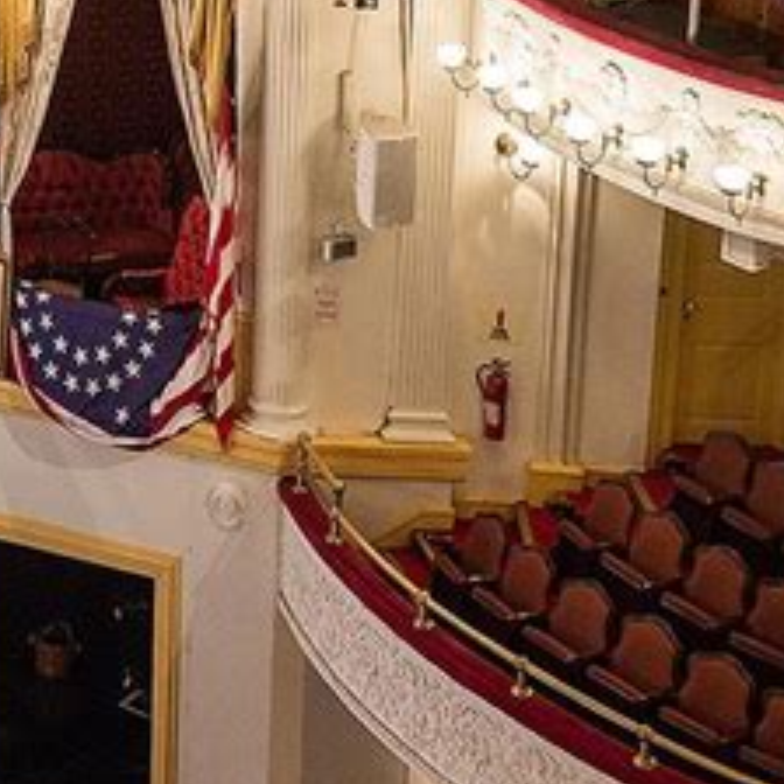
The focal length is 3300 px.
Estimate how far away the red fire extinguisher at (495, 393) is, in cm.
1556.2
